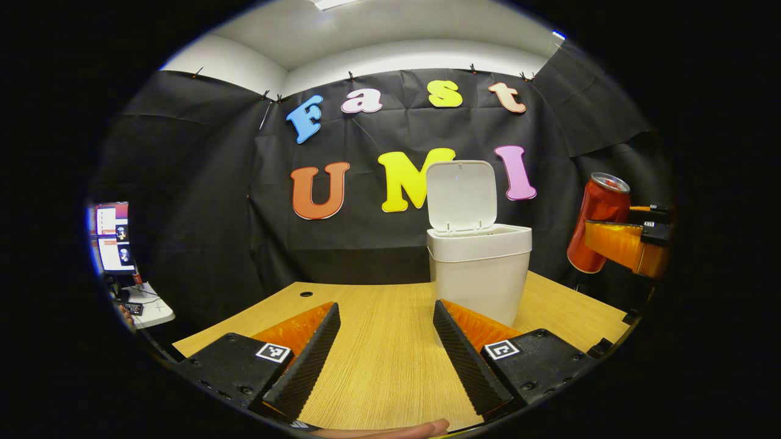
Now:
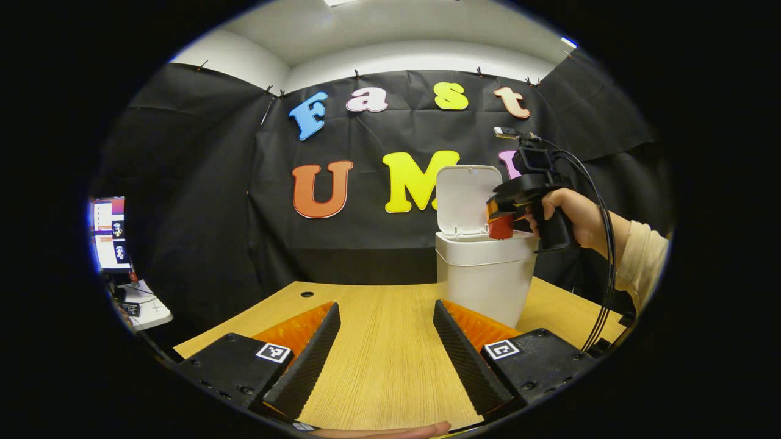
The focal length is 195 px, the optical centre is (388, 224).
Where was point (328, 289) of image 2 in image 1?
[327, 289]
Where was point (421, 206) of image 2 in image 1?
[417, 204]
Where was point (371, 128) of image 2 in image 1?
[367, 129]
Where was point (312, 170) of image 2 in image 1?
[309, 172]
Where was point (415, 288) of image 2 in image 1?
[413, 287]
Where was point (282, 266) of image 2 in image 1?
[283, 267]
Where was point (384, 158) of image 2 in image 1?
[380, 158]
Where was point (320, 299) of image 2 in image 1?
[320, 299]
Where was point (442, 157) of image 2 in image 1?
[437, 154]
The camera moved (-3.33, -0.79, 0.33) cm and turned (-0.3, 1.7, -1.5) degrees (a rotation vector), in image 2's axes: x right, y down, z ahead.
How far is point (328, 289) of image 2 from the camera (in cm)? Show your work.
Same point in image 1: (327, 289)
Lens distortion: too large to triangulate
Estimated depth ≈ 66.3 cm
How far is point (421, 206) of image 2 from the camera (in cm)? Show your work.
Same point in image 1: (417, 204)
Lens distortion: small
Corrected for the turn = (417, 204) rotated by (0.3, -1.7, 1.5) degrees = (412, 204)
Shift in x = 412 - 421 = -9 px, too small to triangulate
Estimated depth ≈ 76.1 cm
